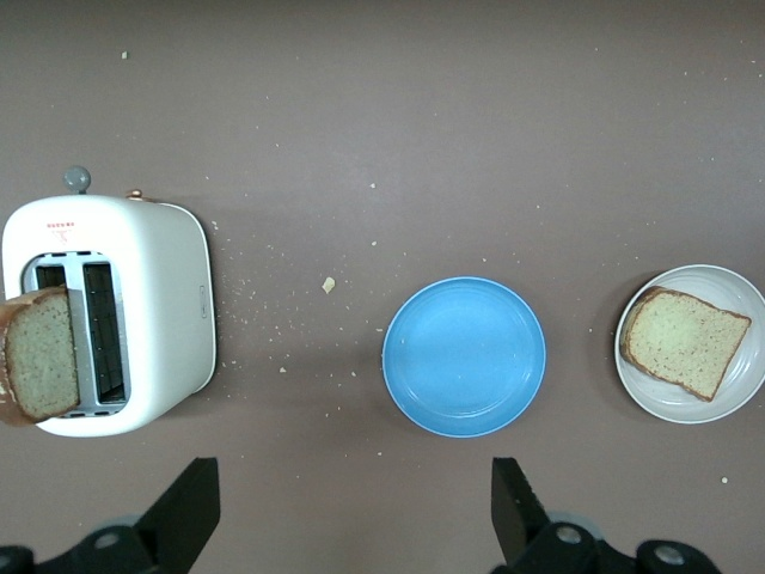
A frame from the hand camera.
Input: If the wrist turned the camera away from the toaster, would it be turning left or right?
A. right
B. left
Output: A
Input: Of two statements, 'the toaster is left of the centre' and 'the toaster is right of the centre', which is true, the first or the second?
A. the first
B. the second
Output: A
